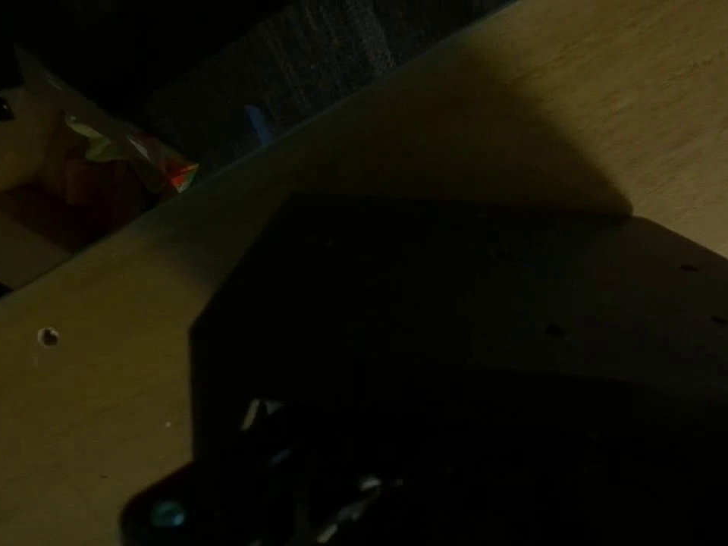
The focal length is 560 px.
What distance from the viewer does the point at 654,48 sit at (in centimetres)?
20.1

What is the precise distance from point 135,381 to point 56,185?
1039mm

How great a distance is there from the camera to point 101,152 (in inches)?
41.89

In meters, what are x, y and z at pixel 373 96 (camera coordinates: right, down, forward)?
(0.003, -0.066, 0.210)

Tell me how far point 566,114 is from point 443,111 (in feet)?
0.15

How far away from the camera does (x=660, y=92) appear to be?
206 millimetres

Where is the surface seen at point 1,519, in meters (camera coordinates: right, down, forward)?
(-0.192, 0.131, 0.283)

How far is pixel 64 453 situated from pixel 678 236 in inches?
11.28

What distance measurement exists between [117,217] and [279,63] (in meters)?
0.46

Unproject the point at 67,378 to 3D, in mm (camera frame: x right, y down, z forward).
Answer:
(-140, 50, 255)

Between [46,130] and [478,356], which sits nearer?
[478,356]

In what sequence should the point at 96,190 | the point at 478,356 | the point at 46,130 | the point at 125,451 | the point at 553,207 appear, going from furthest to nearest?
the point at 96,190
the point at 46,130
the point at 125,451
the point at 553,207
the point at 478,356

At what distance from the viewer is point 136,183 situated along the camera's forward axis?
1085 millimetres

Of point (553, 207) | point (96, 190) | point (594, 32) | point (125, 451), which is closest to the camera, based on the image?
point (594, 32)

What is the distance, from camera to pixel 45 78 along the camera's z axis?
847 mm

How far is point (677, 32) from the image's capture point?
0.20 metres

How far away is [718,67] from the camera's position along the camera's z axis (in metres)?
0.20

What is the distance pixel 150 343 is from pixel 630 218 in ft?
0.68

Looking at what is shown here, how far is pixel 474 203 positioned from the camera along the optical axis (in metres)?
0.22

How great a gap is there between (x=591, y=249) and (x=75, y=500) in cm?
27.1

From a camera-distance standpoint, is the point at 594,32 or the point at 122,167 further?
the point at 122,167

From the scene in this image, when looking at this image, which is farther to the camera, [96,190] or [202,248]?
[96,190]

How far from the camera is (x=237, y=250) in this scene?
0.23 meters
